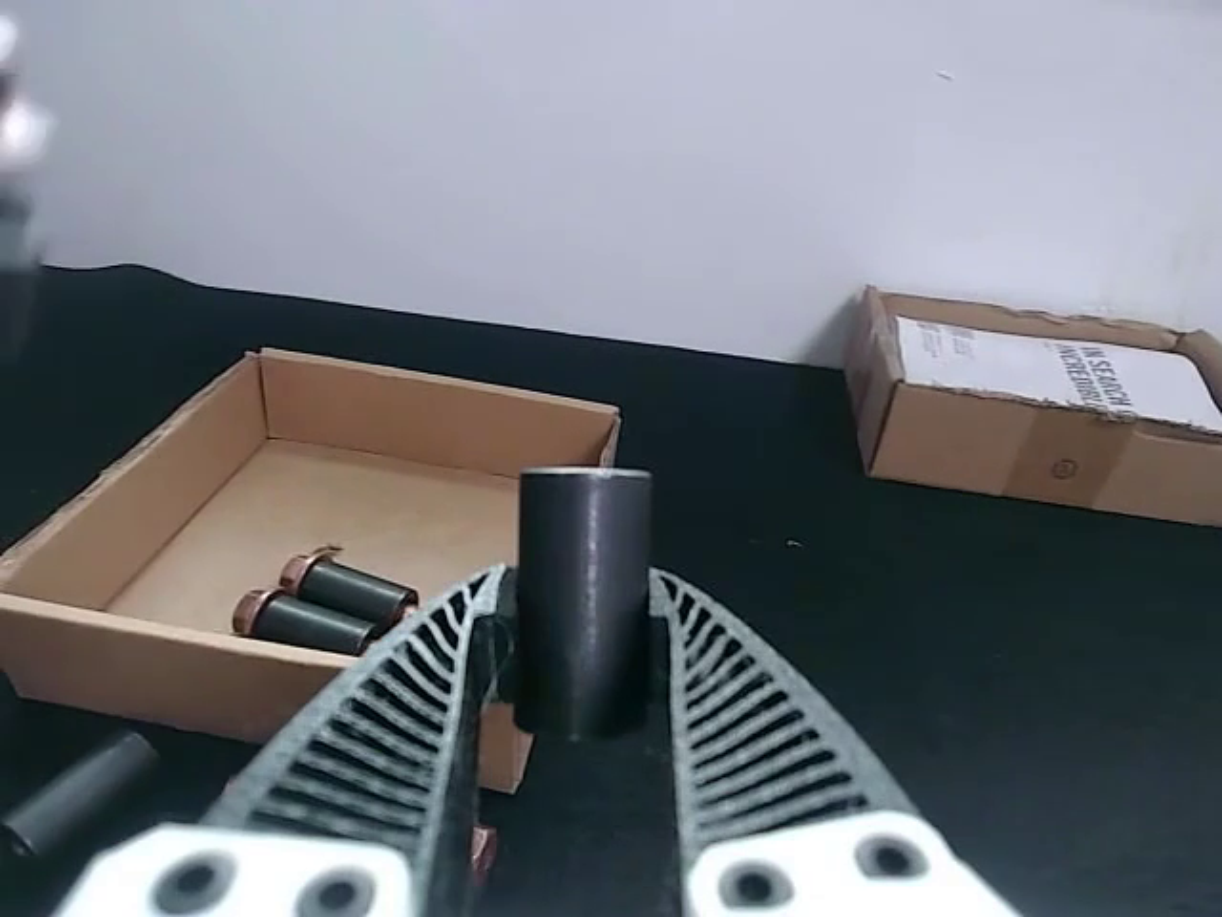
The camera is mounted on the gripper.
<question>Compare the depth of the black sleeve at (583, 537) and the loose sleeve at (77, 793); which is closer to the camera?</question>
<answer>Looks like the black sleeve.</answer>
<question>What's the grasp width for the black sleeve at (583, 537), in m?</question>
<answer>roughly 0.018 m</answer>
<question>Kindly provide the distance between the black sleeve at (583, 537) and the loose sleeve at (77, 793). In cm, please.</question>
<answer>19.4 cm or so.</answer>
